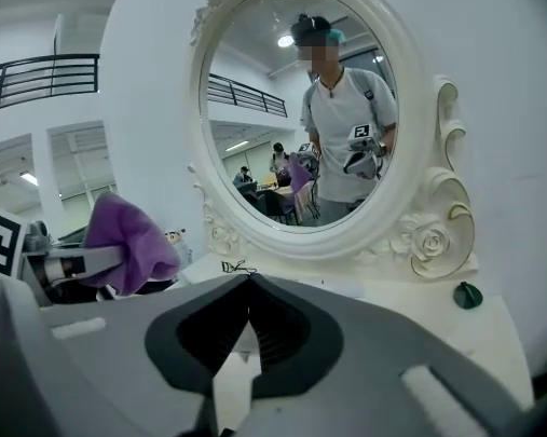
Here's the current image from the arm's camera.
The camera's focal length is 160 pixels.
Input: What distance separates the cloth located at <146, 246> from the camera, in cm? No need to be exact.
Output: 16 cm
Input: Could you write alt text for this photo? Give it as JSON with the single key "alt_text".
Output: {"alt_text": "Wrist-level view of a gripper in front of an ornate white oval mirror, which reflects a person in a light T-shirt and dark cap, with a purple cloth off to the left."}
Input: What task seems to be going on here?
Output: Someone seems to be using hand-held grippers to handle a purple cloth at a white dressing table, perhaps to wipe the mirror.
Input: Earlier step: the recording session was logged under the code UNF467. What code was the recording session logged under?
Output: UNF467
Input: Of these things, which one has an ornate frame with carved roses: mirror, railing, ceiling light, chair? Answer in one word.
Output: Mirror
